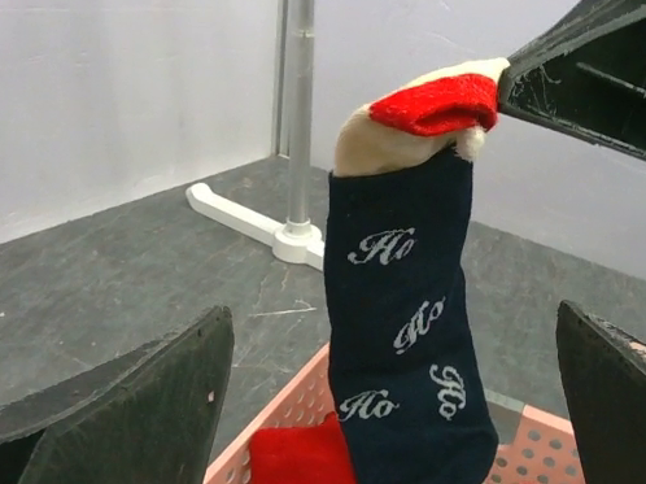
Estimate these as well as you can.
I need the distance between the fingertips and the navy sock at (405, 371). Use mm. No need to be exact. 127
